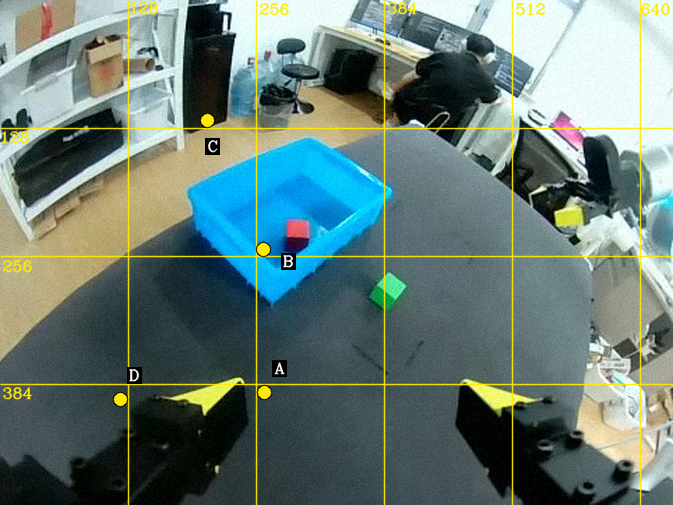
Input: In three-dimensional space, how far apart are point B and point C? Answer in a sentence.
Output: That's roughly 1846 mm.
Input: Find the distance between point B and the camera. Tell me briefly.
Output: Maybe 374 mm.
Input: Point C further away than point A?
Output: Yes.
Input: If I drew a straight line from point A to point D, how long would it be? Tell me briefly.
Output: Around 158 mm, point to point.
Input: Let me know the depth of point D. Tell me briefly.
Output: About 210 mm.
